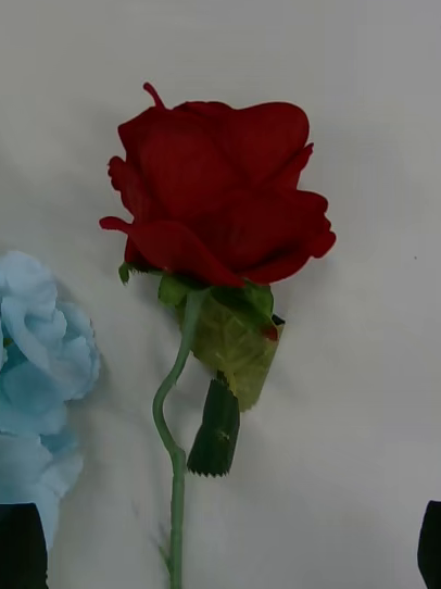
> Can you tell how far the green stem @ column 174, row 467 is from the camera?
0.195 meters
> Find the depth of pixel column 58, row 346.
0.175 meters
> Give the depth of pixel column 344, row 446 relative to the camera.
0.195 meters
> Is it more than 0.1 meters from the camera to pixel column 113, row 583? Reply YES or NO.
YES
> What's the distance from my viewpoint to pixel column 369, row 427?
0.194 meters
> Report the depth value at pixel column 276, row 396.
0.195 meters
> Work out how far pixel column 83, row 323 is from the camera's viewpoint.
0.196 meters
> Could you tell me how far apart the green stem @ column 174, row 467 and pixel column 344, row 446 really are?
0.079 meters
